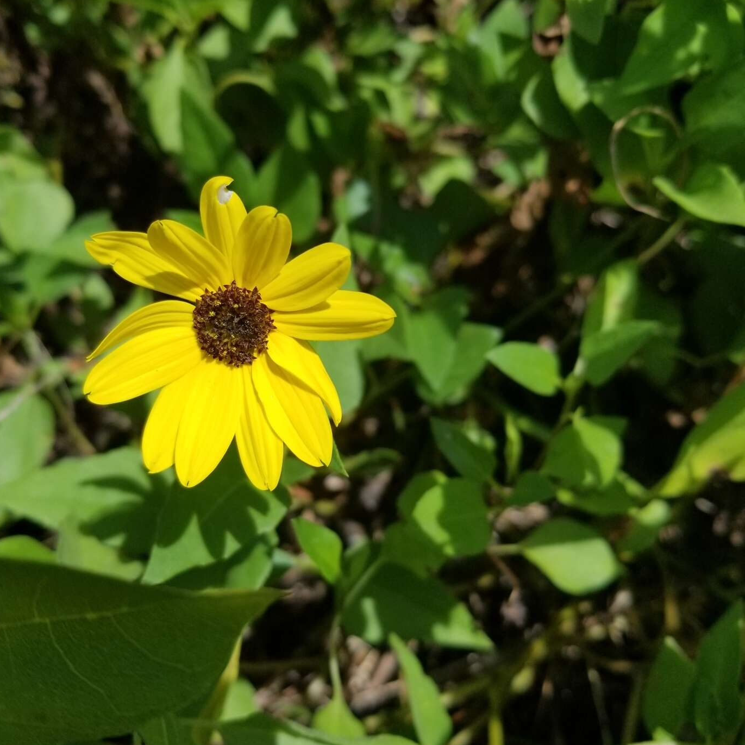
Input: Pick the nearer of the spot at pixel x=413, y=252 and the yellow sunflower at pixel x=231, y=338.
Output: the yellow sunflower at pixel x=231, y=338
Input: Which is the more distant of the yellow petal fragment at pixel x=207, y=419 and the spot at pixel x=400, y=220?
Output: the spot at pixel x=400, y=220
Input: How far off is the spot at pixel x=559, y=549 from the spot at pixel x=413, y=252?
Output: around 0.104 metres
Input: What's the distance to the spot at pixel x=24, y=724 from the camera position?
Output: around 0.240 metres
Input: Estimate the camera's range to the spot at pixel x=559, y=549.
Output: around 0.337 metres
Input: What's the length of the vector from the spot at pixel x=400, y=220 to the yellow sunflower at pixel x=231, y=338?
Output: around 0.117 metres
Input: How far does the yellow petal fragment at pixel x=207, y=419 sit from the spot at pixel x=24, y=724?
Output: around 0.077 metres
